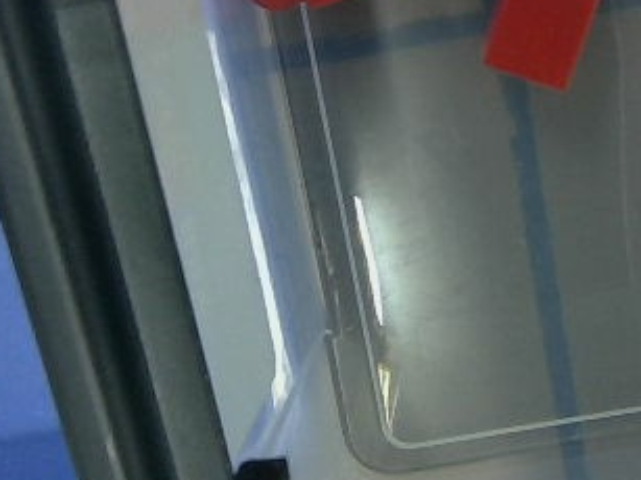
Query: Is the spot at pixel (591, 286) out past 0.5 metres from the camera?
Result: no
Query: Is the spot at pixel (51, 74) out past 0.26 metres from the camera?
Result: no
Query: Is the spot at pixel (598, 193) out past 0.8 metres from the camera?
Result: no
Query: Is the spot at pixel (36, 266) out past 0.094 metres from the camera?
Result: yes
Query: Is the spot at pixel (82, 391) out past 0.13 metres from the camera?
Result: yes
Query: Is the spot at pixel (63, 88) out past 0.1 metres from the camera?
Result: yes
